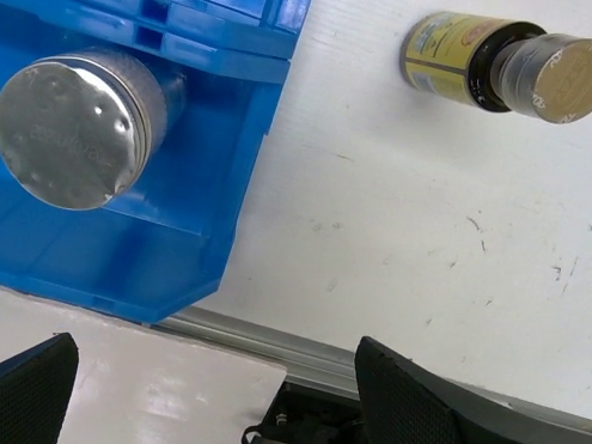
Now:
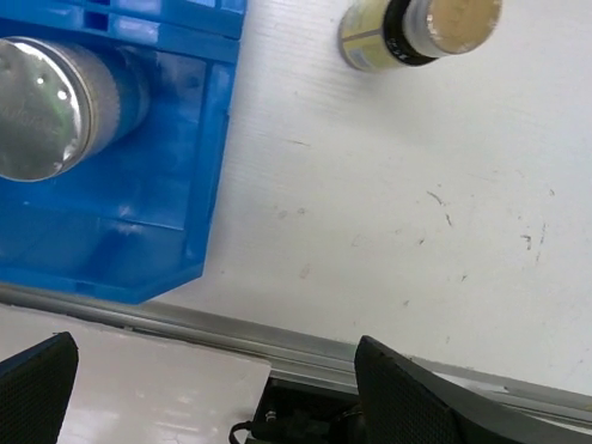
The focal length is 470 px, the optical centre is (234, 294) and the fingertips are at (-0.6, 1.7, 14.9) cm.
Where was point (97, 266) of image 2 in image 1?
[116, 278]
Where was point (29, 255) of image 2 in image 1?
[44, 261]
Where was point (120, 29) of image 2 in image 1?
[172, 50]
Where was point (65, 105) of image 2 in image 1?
[122, 137]
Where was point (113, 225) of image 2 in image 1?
[130, 225]
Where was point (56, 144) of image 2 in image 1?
[109, 175]
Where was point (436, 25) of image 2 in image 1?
[542, 93]
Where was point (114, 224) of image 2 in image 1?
[131, 223]
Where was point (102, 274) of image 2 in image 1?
[121, 290]
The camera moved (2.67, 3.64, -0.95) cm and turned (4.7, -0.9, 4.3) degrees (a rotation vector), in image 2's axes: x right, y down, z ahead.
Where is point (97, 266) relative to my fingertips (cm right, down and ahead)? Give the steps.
Match in image 1: (116, 278)
Lens distortion: small
With the camera's turn undone = (116, 278) rotated by (-4.7, 0.9, -4.3) degrees = (124, 325)
Disparity in y = 325 - 266 = 59 px
Pixels from centre = 325 - 294 = 31 px
Depth = (focal length * move down - pixels from centre * move ahead) / disparity = (470 * 3.64 - 31 * (-0.95)) / 59 = (1710.8 - (-29.45)) / 59 = 1740.25 / 59 = 29.5 cm
Right of the camera = (x - centre x) * depth / focal length = (97 - 234) * 29.5 / 470 = -8.6 cm
Down from the camera = (y - centre y) * depth / focal length = (266 - 294) * 29.5 / 470 = -1.8 cm
From the fingertips = (right, down, depth) - fingertips = (-8.6, -1.8, 29.5) - (-0.6, 1.7, 14.9) = (-8.0, -3.5, 14.6) cm
Between the fingers? no
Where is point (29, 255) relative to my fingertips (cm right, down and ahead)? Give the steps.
Match in image 1: (44, 261)
Lens distortion: small
With the camera's turn undone = (44, 261) rotated by (-4.7, 0.9, -4.3) degrees = (52, 314)
Disparity in y = 314 - 255 = 59 px
Pixels from centre = 314 - 294 = 20 px
Depth = (focal length * move down - pixels from centre * move ahead) / disparity = (470 * 3.64 - 20 * (-0.95)) / 59 = (1710.8 - (-19)) / 59 = 1729.8 / 59 = 29.3 cm
Right of the camera = (x - centre x) * depth / focal length = (29 - 234) * 29.3 / 470 = -12.8 cm
Down from the camera = (y - centre y) * depth / focal length = (255 - 294) * 29.3 / 470 = -2.4 cm
From the fingertips = (right, down, depth) - fingertips = (-12.8, -2.4, 29.3) - (-0.6, 1.7, 14.9) = (-12.2, -4.1, 14.4) cm
Between the fingers? no
